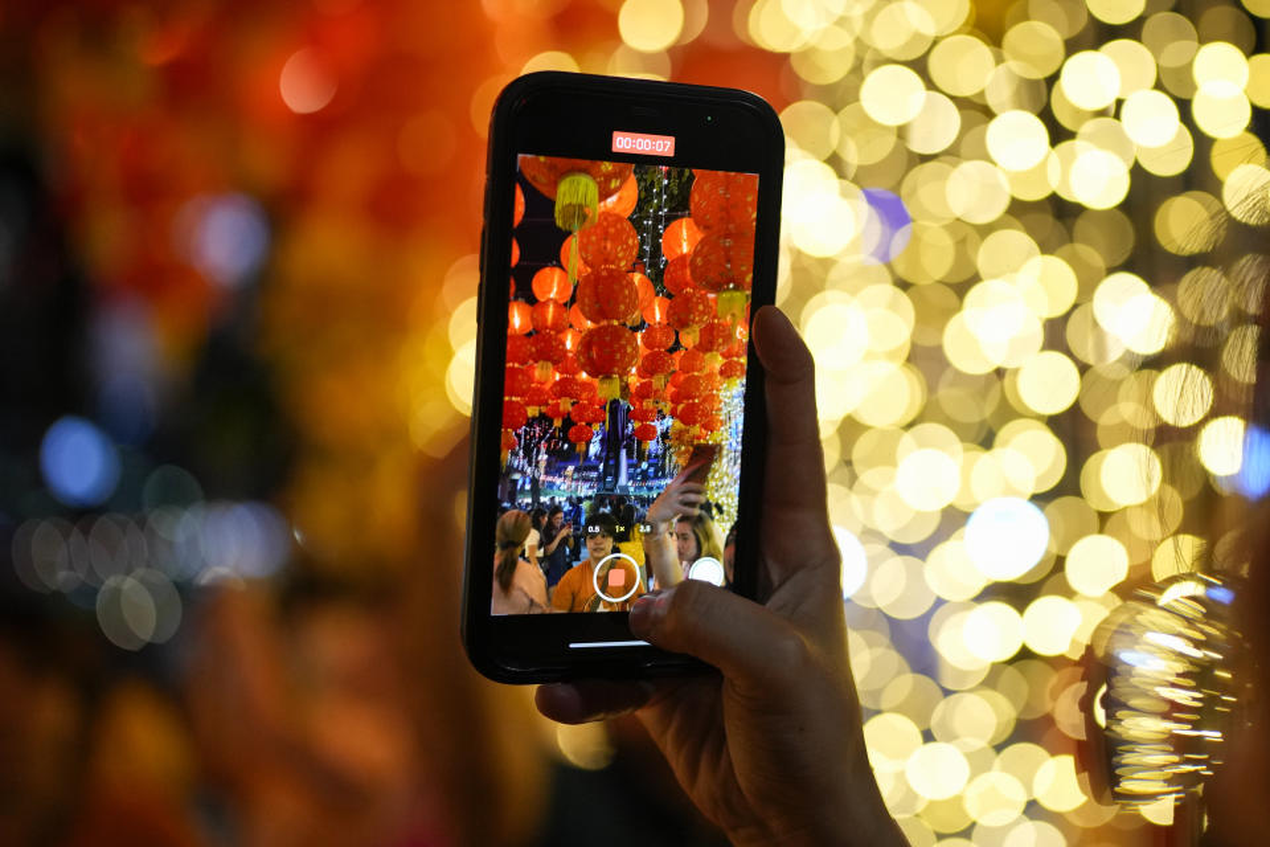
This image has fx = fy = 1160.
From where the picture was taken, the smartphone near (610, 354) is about 29 cm away.
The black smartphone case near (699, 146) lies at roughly 30 cm from the camera.
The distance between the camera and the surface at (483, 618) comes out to 29 cm.
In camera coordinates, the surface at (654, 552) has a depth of 30 cm.
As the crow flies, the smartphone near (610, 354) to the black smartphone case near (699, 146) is 6 cm.
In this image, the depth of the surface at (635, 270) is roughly 29 cm.
